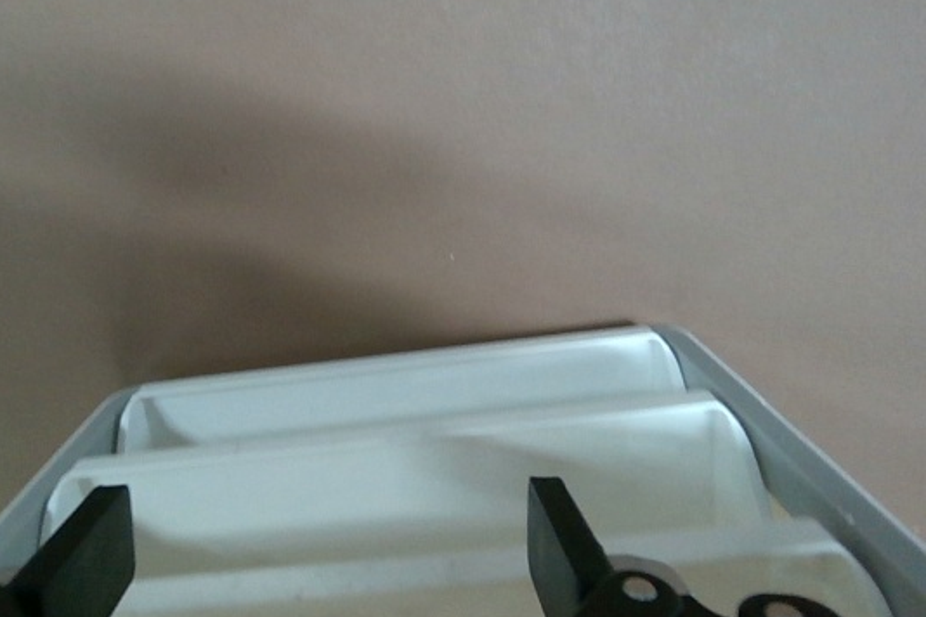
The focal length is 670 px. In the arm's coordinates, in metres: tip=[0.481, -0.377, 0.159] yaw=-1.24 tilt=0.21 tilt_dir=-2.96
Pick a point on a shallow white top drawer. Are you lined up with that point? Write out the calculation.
Shallow white top drawer: at (406, 467)
Where the gripper would land: (364, 272)
Offset right in the picture: about 0.018 m
Offset up in the picture: about -0.045 m
Picture right, in the arm's axes = (cos(yaw), sin(yaw)) = (cos(-1.24), sin(-1.24)) = (0.325, -0.946)
Picture up, in the arm's axes = (-sin(yaw), cos(yaw)) = (0.946, 0.325)
Move = offset right * picture right + offset up * picture up = 0.018 * (0.325, -0.946) + (-0.045) * (0.946, 0.325) = (-0.037, -0.032) m
Target = tip + move = (0.481, -0.377) + (-0.037, -0.032) = (0.444, -0.409) m
Length of the move = sqrt((-0.037)^2 + (-0.032)^2) = 0.049 m
Lined up (within 0.02 m)? 0.049 >= 0.02, so no
